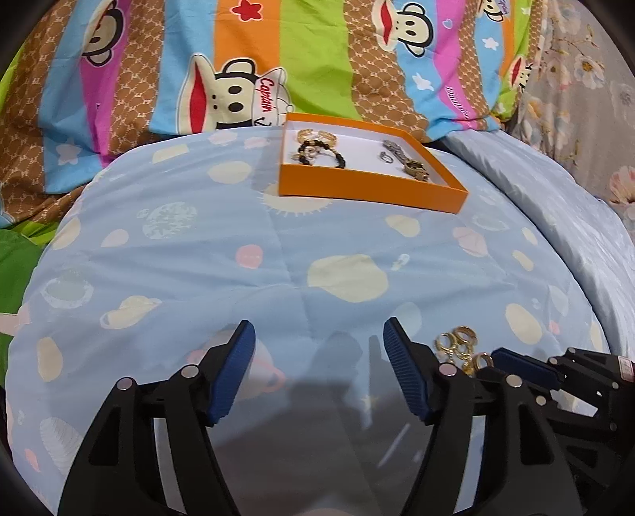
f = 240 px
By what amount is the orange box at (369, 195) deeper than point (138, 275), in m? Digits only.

0.086

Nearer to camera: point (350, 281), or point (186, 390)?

point (186, 390)

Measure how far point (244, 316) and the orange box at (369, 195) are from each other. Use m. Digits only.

0.161

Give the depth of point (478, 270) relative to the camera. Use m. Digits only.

0.189

